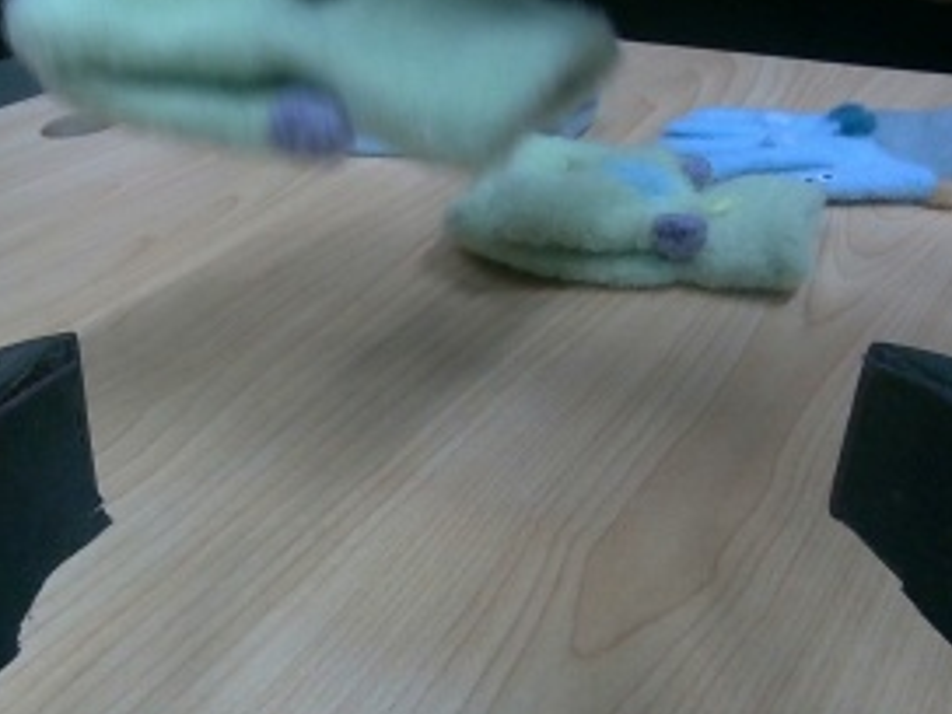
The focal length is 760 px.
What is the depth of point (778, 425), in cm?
18.2
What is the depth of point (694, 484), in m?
0.169
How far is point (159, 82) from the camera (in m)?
0.145
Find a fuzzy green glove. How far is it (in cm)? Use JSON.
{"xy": [432, 57], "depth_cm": 14.0}
